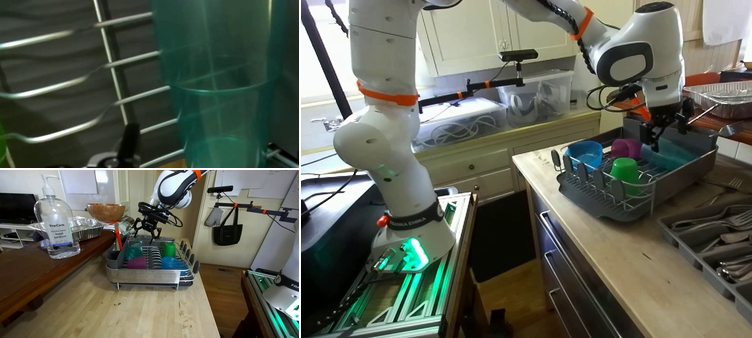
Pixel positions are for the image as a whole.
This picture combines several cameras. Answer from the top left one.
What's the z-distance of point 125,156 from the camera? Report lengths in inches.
4.9 inches

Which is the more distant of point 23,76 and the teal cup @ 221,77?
point 23,76

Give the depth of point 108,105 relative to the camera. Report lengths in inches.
10.0 inches

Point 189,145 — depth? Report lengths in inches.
8.5 inches

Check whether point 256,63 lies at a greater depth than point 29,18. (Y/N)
N

